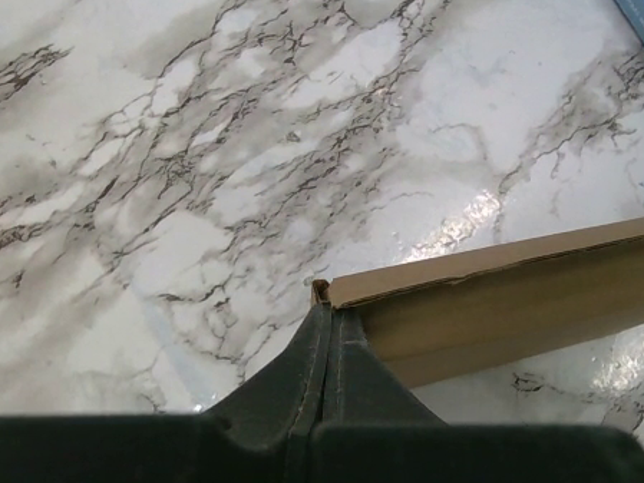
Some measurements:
**Question:** Which is farther from the spot the photo was taken from, the spot at pixel 570,88 or the spot at pixel 443,291?
**Answer:** the spot at pixel 570,88

**Question:** Which is farther from the spot the photo was taken from, the spot at pixel 541,35 or the spot at pixel 634,287?
**Answer:** the spot at pixel 541,35

**Question:** is the spot at pixel 79,181 closer than 40 centimetres to the camera
Return a boolean.
**Answer:** true

**Question:** Need depth of the spot at pixel 540,116 from the camera.
**Answer:** approximately 27.2 centimetres

**Question:** What is the distance between the camera and the spot at pixel 429,108?
**Answer:** approximately 27.2 centimetres

